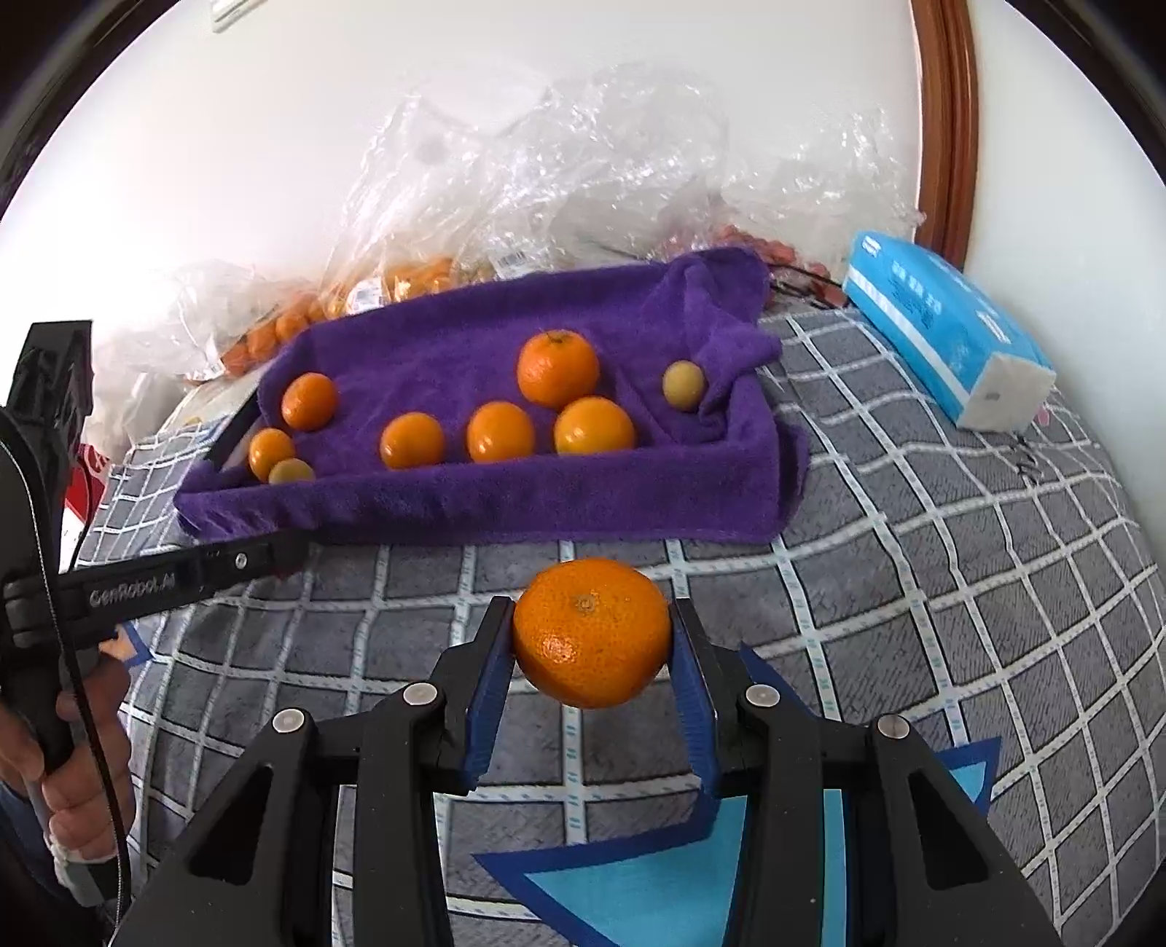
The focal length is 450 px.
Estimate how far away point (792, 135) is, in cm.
32.3
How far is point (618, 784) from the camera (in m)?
0.11
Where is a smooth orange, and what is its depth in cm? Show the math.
Pixel: (500, 432)
Opposite edges: (466, 436), (532, 425)
Size in pixels = √((532 - 466)² + (436 - 425)²) = 67 px
Physical size ≈ 3.0 cm
Depth = focal length · physical size / size in pixels = 450 · 3.0 / 67 = 20.1 cm
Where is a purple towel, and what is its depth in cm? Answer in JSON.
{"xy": [722, 471], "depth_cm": 15.5}
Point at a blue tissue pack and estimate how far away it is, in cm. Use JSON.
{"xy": [917, 293], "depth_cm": 19.7}
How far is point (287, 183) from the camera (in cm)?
33.9
